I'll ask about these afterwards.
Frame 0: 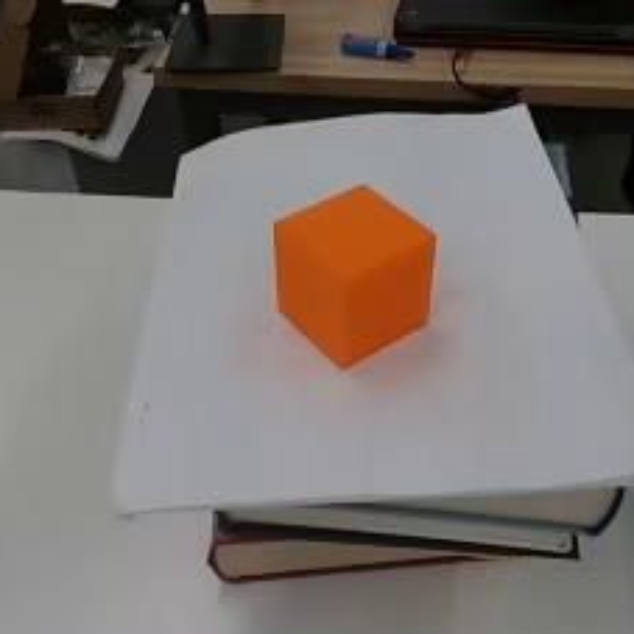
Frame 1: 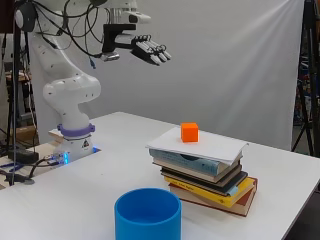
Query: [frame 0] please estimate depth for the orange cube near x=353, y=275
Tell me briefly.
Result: Looking through the camera, the orange cube near x=353, y=275 is about 33.7 centimetres away.
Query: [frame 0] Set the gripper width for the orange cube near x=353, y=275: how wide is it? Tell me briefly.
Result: A gripper closing on the orange cube near x=353, y=275 needs an opening of about 7.8 centimetres.
